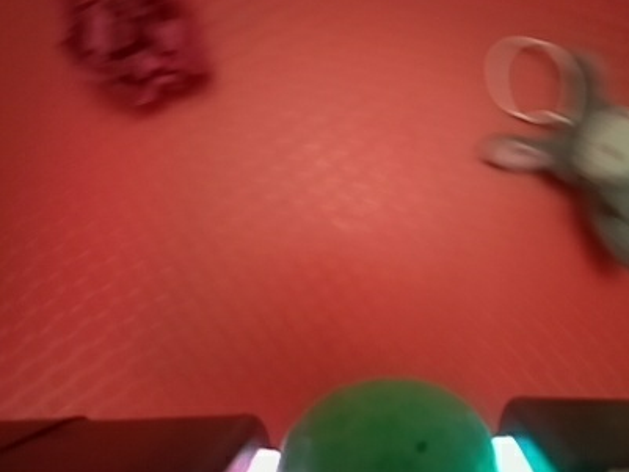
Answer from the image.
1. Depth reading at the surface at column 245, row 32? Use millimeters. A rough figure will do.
220 millimetres
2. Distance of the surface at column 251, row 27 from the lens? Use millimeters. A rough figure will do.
220 millimetres
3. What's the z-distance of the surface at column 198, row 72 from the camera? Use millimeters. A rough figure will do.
202 millimetres
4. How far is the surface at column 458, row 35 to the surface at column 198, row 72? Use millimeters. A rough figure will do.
109 millimetres
